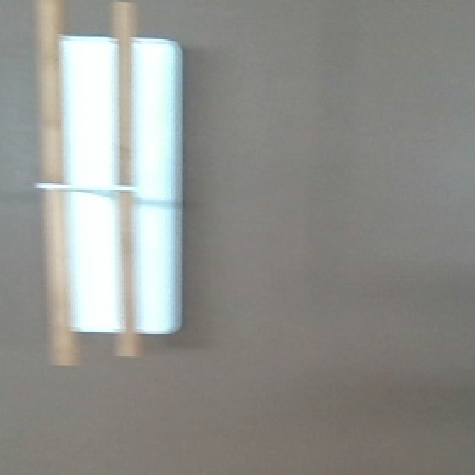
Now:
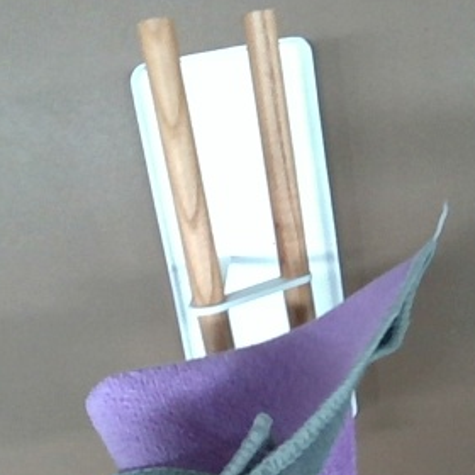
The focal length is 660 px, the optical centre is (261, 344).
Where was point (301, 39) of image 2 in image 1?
[174, 43]
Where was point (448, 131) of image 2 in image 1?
[271, 130]
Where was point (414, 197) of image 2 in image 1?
[241, 173]
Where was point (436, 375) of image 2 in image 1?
[241, 312]
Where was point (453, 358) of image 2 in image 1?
[256, 301]
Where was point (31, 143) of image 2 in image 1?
out of view
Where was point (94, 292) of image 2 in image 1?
out of view
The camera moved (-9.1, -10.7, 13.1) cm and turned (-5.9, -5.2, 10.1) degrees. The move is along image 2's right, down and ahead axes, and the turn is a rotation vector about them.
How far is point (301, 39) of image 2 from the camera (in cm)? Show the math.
In image 1: (174, 43)
Lens distortion: small
With the camera's turn undone = (174, 43) rotated by (5.9, 5.2, -10.1) degrees = (172, -23)
Shift in x = 172 - 301 = -129 px
Pixels from centre = 172 - 261 = -89 px
Depth = (focal length * move right - pixels from centre * move ahead) / shift = (660 * (-9.1) - (-89) * 13.1) / (-129) = (-6006 - (-1165.9)) / (-129) = -4840.1 / (-129) = 37.5 cm
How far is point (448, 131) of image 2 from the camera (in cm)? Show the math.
In image 1: (271, 130)
Lens distortion: small
With the camera's turn undone = (271, 130) rotated by (5.9, 5.2, -10.1) degrees = (287, 48)
Shift in x = 287 - 448 = -161 px
Pixels from centre = 287 - 261 = 26 px
Depth = (focal length * move right - pixels from centre * move ahead) / shift = (660 * (-9.1) - 26 * 13.1) / (-161) = (-6006 - 340.6) / (-161) = -6346.6 / (-161) = 39.4 cm
